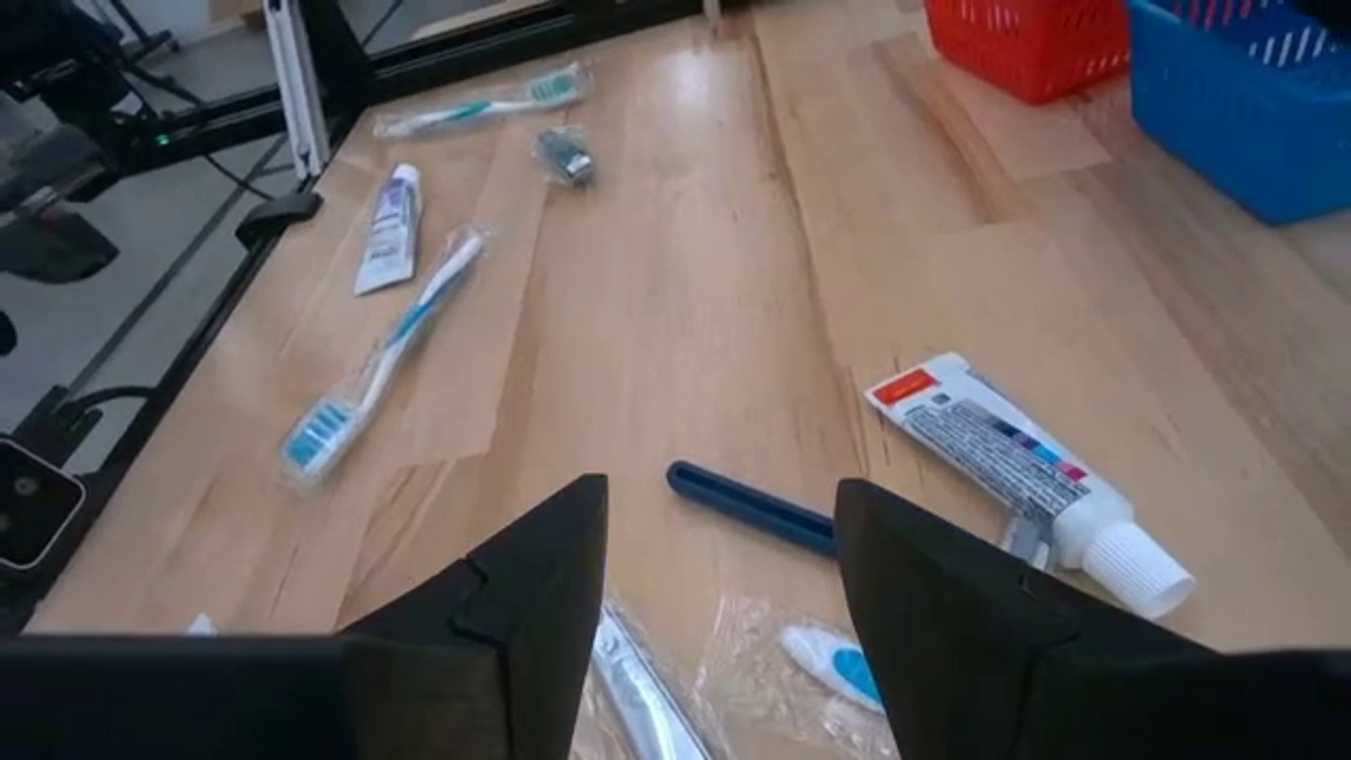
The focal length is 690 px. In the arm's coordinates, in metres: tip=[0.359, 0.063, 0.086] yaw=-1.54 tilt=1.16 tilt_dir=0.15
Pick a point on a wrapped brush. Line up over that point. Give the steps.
Wrapped brush: at (832, 666)
Spot straight below the gripper: (811, 718)
Gap right in the picture: about 0.008 m
Gap up in the picture: about 0.011 m
Picture right, in the arm's axes = (cos(yaw), sin(yaw)) = (cos(-1.54), sin(-1.54)) = (0.031, -1.000)
Picture up, in the arm's axes = (-sin(yaw), cos(yaw)) = (1.000, 0.031)
Move = gap right * picture right + gap up * picture up = 0.008 * (0.031, -1.000) + 0.011 * (1.000, 0.031) = (0.011, -0.008) m
New position = tip + move = (0.359, 0.063) + (0.011, -0.008) = (0.370, 0.055) m
Length of the move = sqrt(0.011^2 + (-0.008)^2) = 0.014 m
Lined up already (within 0.02 m)? 0.014 < 0.02, so yes
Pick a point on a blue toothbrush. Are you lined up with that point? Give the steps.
Blue toothbrush: at (752, 509)
Spot straight below the gripper: (811, 718)
Gap right in the picture: about -0.009 m
Gap up in the picture: about 0.061 m
Picture right, in the arm's axes = (cos(yaw), sin(yaw)) = (cos(-1.54), sin(-1.54)) = (0.031, -1.000)
Picture up, in the arm's axes = (-sin(yaw), cos(yaw)) = (1.000, 0.031)
Move = gap right * picture right + gap up * picture up = -0.009 * (0.031, -1.000) + 0.061 * (1.000, 0.031) = (0.061, 0.011) m
New position = tip + move = (0.359, 0.063) + (0.061, 0.011) = (0.420, 0.074) m
Length of the move = sqrt(0.061^2 + 0.011^2) = 0.062 m
Lined up (within 0.02 m)? 0.062 >= 0.02, so no
